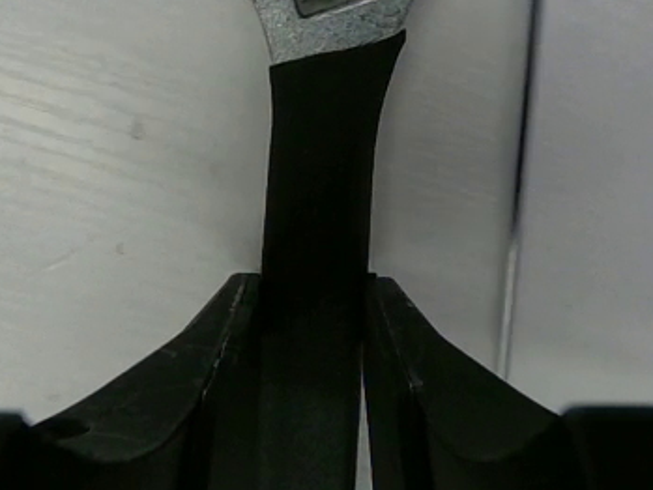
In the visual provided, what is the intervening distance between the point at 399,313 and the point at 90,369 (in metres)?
0.081

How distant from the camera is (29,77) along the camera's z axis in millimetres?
133

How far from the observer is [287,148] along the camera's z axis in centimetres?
13.2

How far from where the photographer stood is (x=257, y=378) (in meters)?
0.136

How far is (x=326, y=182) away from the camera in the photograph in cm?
13.4

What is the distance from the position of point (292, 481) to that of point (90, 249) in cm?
6.2

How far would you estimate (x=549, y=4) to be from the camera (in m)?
0.134

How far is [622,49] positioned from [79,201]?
0.110m

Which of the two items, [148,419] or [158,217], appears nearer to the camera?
[148,419]

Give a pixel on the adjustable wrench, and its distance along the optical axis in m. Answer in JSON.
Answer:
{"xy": [322, 146], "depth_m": 0.132}

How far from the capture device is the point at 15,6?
127mm

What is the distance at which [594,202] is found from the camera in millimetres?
155

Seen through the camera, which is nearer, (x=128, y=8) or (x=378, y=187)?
(x=128, y=8)

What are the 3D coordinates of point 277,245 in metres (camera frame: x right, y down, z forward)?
(-0.009, 0.000, 0.138)

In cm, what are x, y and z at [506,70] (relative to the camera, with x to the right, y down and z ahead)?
(3.4, -3.4, 14.0)

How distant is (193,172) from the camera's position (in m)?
0.145

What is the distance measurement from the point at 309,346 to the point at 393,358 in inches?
1.89

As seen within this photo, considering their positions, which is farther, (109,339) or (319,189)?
(109,339)
